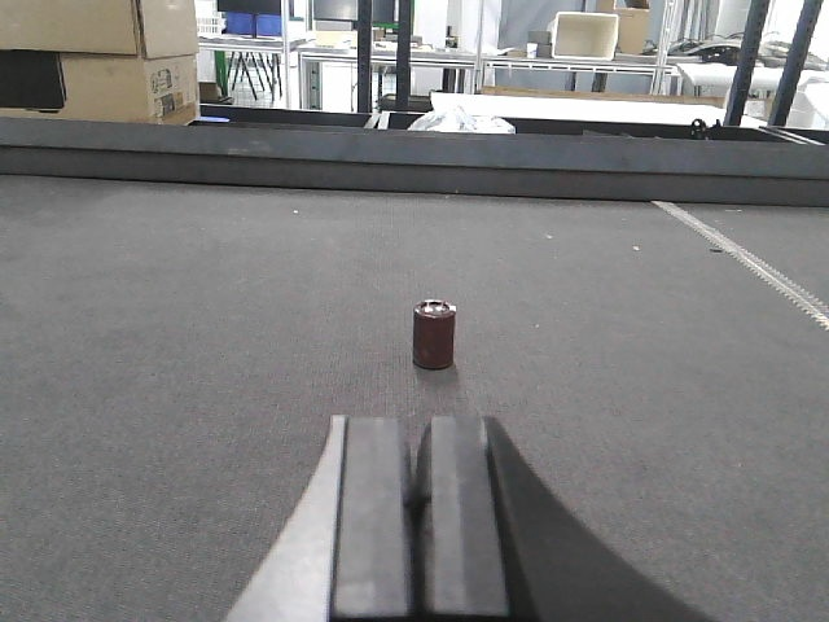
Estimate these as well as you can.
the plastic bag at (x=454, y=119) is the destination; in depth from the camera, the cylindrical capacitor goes farther
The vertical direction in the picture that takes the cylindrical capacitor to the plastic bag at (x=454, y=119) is up.
